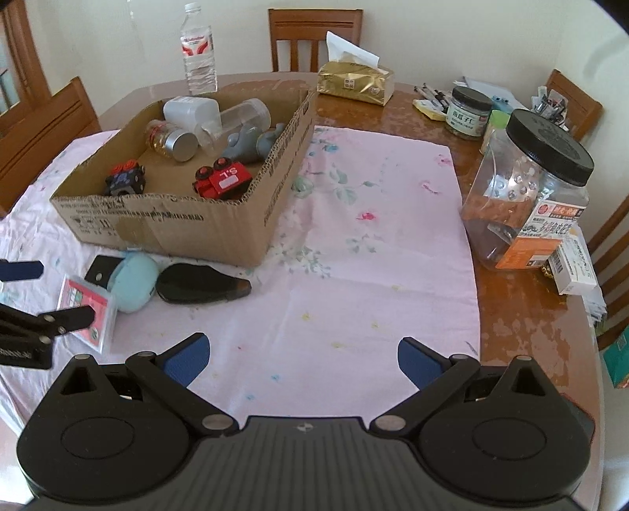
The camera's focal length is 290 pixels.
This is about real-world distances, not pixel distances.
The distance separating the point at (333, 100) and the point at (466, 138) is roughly twenty-five centimetres.
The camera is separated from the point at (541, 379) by six centimetres.
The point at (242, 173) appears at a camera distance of twenty-six centimetres.
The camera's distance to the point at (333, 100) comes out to forty-seven centimetres.
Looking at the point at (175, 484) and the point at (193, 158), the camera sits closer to the point at (175, 484).
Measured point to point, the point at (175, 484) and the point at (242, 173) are twenty-six centimetres apart.
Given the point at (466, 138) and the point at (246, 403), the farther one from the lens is the point at (466, 138).
